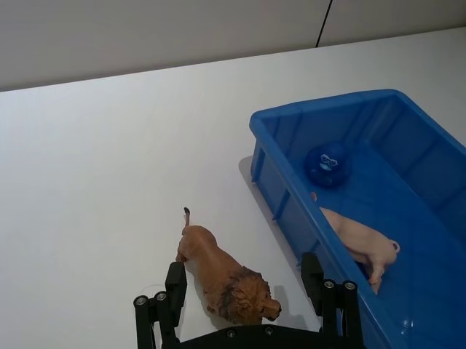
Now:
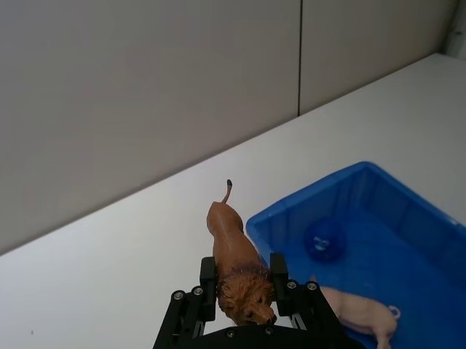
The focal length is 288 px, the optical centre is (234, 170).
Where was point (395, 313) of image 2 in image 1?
[396, 247]
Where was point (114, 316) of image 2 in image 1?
[67, 194]
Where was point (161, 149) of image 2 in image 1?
[158, 30]
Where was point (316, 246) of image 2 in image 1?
[322, 164]
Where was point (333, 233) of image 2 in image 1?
[343, 156]
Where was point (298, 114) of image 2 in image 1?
[317, 45]
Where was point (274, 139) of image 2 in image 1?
[286, 62]
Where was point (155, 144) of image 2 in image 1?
[152, 20]
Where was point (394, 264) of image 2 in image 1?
[396, 205]
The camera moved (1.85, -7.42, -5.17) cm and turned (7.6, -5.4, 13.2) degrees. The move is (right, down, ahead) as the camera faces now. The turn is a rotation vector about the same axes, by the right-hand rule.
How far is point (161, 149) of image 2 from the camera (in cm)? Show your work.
Same point in image 1: (158, 30)
Lens distortion: small
With the camera's turn undone = (158, 30) rotated by (-7.6, 5.4, -13.2) degrees = (166, 93)
Disparity in y = 93 - 149 = -56 px
Pixels from centre = 93 - 170 = -77 px
Depth = (focal length * move down - pixels from centre * move ahead) / disparity = (288 * (-7.42) - (-77) * (-5.17)) / (-56) = (-2136.96 - 398.09) / (-56) = -2535.05 / (-56) = 45.3 cm
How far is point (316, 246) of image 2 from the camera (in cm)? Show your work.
Same point in image 1: (322, 164)
Lens distortion: small
With the camera's turn undone = (322, 164) rotated by (-7.6, 5.4, -13.2) degrees = (353, 179)
Disparity in y = 179 - 246 = -67 px
Pixels from centre = 179 - 170 = 9 px
Depth = (focal length * move down - pixels from centre * move ahead) / disparity = (288 * (-7.42) - 9 * (-5.17)) / (-67) = (-2136.96 - (-46.53)) / (-67) = -2090.43 / (-67) = 31.2 cm
